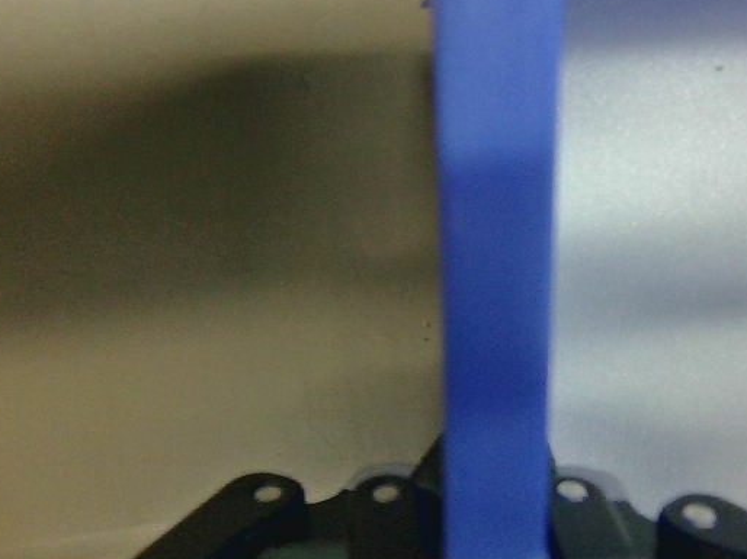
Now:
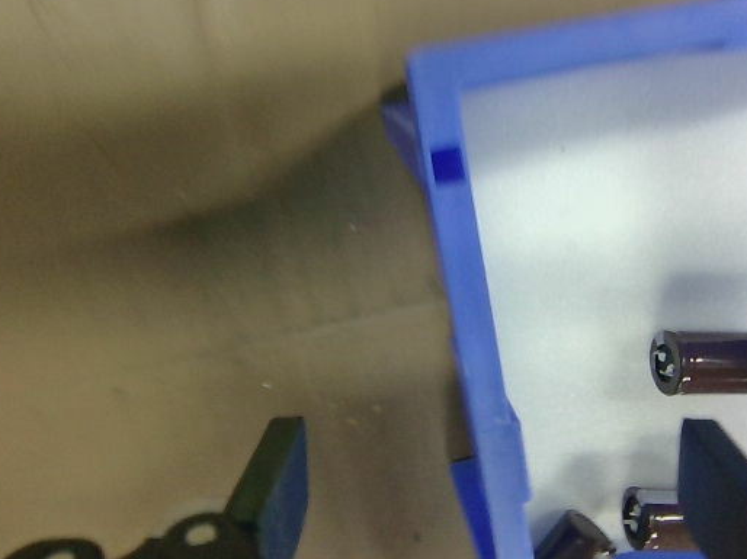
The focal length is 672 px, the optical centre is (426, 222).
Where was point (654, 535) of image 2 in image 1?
out of view
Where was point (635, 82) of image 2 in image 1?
out of view
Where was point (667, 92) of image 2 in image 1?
out of view
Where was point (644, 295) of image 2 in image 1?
out of view
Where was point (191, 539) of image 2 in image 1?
on the gripper
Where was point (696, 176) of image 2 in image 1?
out of view
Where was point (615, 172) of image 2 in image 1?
out of view
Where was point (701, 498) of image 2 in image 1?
on the gripper
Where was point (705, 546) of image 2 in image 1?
on the gripper
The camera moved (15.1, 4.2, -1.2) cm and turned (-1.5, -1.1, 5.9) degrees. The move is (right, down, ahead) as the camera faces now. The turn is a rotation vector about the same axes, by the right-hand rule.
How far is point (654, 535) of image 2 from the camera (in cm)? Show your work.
Same point in image 1: out of view, so can't triangulate
Depth by eye ≈ 33.9 cm
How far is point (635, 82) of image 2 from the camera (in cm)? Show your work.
Same point in image 1: out of view, so can't triangulate
Depth by eye ≈ 31.0 cm
